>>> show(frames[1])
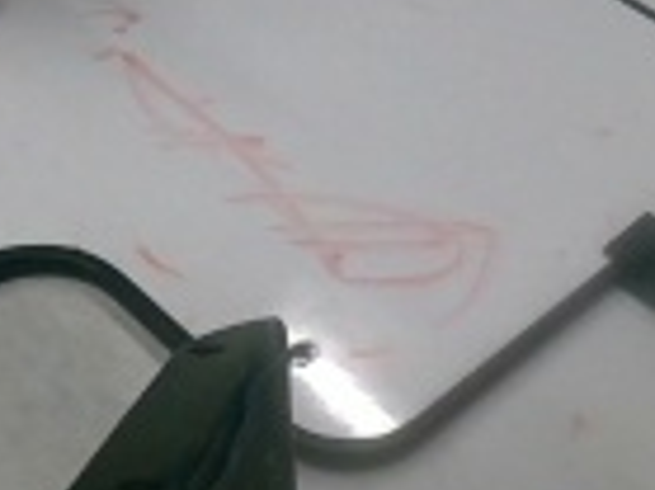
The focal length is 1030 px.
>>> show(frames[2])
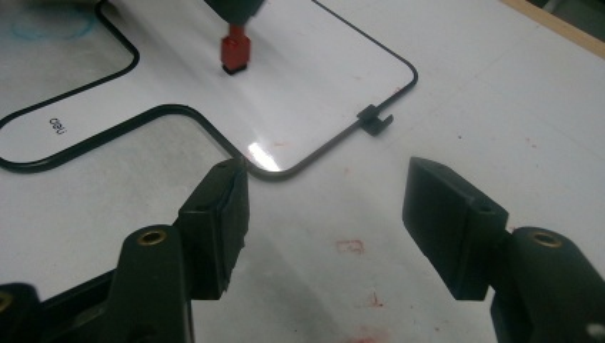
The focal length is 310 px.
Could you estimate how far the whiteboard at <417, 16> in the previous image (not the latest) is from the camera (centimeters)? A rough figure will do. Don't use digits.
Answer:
twenty-seven centimetres
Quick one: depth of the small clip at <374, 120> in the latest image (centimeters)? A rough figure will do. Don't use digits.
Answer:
twenty centimetres
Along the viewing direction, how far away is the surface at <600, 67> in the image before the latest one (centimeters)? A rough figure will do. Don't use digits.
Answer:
twenty-six centimetres
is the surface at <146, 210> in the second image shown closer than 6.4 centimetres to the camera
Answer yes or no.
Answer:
no
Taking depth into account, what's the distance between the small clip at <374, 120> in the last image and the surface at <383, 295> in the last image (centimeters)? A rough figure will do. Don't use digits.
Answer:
eleven centimetres
